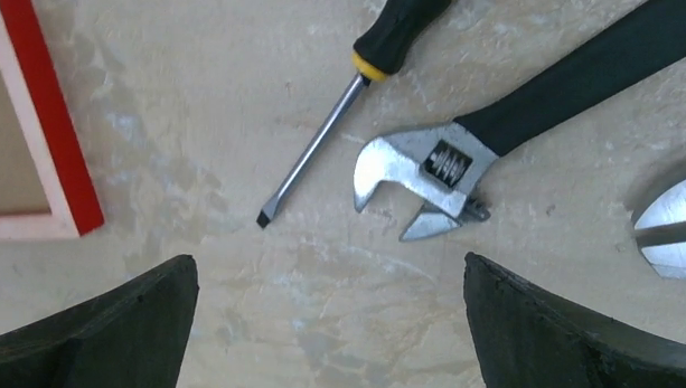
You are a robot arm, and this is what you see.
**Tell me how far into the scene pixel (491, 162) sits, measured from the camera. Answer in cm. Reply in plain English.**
I'd say 19.3 centimeters.

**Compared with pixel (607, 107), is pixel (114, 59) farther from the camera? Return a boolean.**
True

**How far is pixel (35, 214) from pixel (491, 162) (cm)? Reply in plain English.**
The distance is about 28.8 centimeters.

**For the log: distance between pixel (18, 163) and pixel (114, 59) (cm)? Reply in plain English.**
Roughly 11.4 centimeters in a straight line.

